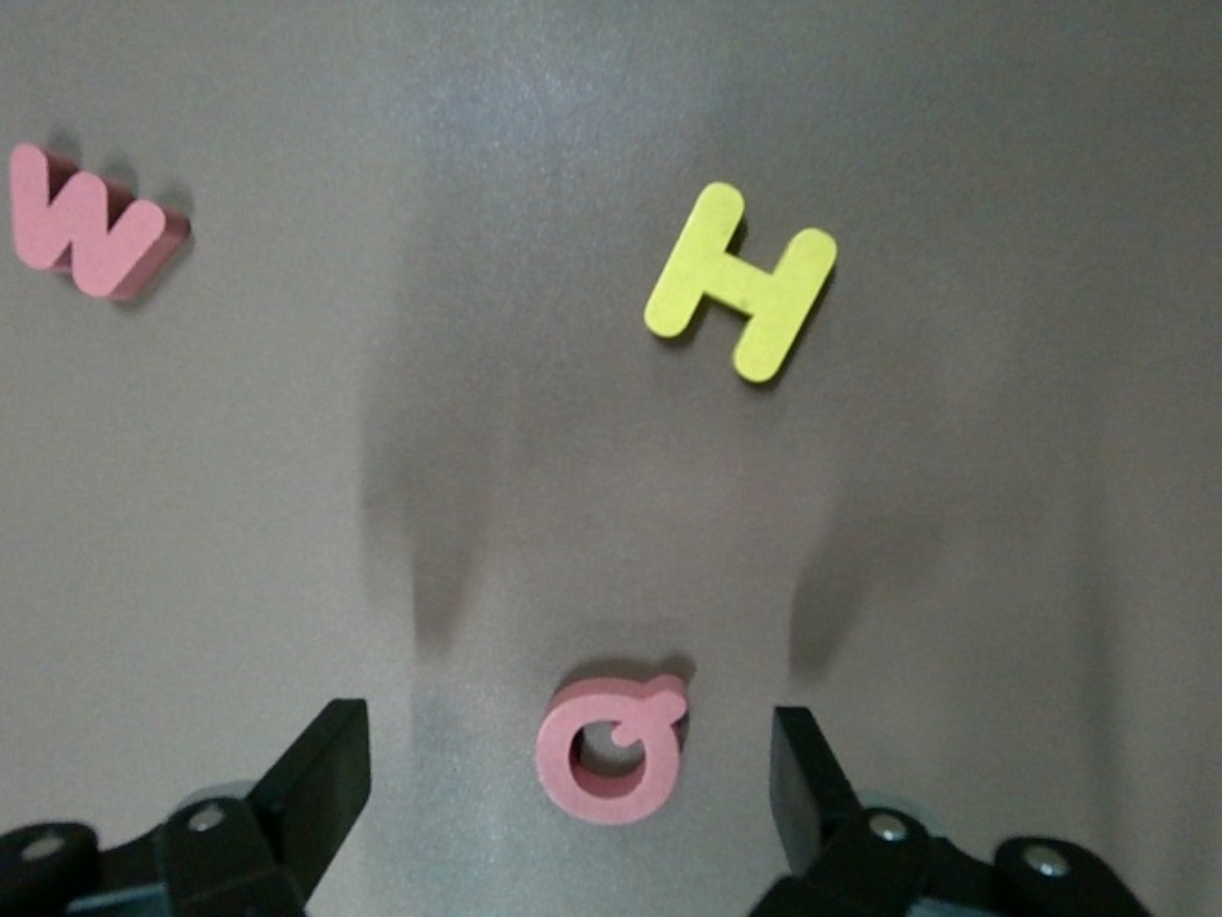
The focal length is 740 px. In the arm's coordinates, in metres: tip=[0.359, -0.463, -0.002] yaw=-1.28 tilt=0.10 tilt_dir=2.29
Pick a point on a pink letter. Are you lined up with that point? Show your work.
Pink letter: at (615, 751)
Spot straight below the gripper: (571, 744)
Gap right in the picture ≈ 0.009 m
Gap up in the picture ≈ -0.005 m
Picture right, in the arm's axes = (cos(yaw), sin(yaw)) = (cos(-1.28), sin(-1.28)) = (0.287, -0.958)
Picture up, in the arm's axes = (-sin(yaw), cos(yaw)) = (0.958, 0.287)
Move = gap right × picture right + gap up × picture up = 0.009 × (0.287, -0.958) + (-0.005) × (0.958, 0.287) = (-0.002, -0.010) m
Target = tip + move = (0.359, -0.463) + (-0.002, -0.010) = (0.357, -0.473) m
Length of the move = √((-0.002)² + (-0.010)²) = 0.010 m
Lined up (within 0.02 m)? 0.010 < 0.02, so yes
